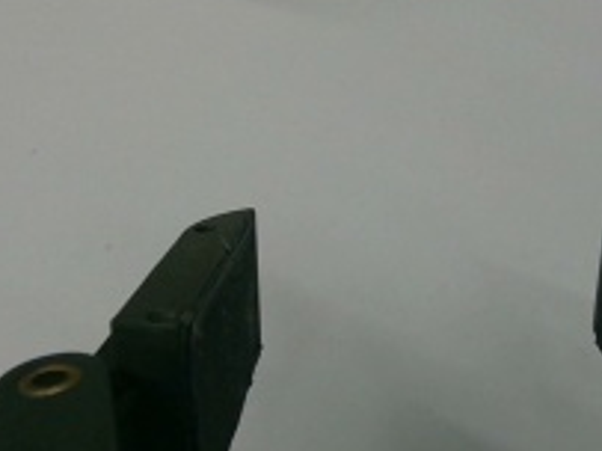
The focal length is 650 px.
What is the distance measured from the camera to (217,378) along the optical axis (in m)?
0.079

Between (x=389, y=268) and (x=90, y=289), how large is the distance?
6.8 centimetres

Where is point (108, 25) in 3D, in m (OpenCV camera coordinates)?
(-0.061, -0.065, 0.216)

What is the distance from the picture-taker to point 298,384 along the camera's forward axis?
133 mm

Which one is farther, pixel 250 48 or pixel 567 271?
pixel 250 48

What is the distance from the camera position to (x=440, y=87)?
18.7 centimetres

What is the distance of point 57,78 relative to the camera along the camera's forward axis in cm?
20.1

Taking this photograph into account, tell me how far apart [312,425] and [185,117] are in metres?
0.097

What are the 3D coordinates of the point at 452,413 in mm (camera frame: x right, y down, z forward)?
(30, 38, 126)

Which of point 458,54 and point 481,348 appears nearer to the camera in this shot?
point 481,348

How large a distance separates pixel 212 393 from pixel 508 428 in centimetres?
7.2

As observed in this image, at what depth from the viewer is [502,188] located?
0.161 meters

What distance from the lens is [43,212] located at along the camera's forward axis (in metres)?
0.168

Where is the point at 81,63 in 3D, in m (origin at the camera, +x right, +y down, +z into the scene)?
(-0.066, -0.049, 0.204)

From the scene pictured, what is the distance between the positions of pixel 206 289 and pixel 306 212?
86mm

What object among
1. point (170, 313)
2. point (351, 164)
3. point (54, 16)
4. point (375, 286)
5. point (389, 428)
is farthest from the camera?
point (54, 16)

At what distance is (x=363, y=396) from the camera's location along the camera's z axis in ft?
0.428

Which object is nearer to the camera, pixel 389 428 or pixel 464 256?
pixel 389 428

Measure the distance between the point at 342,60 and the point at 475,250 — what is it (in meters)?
0.079

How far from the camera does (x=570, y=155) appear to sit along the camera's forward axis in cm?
16.6

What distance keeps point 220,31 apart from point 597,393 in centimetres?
15.4

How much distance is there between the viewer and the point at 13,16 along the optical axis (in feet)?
0.727

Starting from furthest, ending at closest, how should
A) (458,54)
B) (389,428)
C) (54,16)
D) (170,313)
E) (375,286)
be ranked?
(54,16), (458,54), (375,286), (389,428), (170,313)
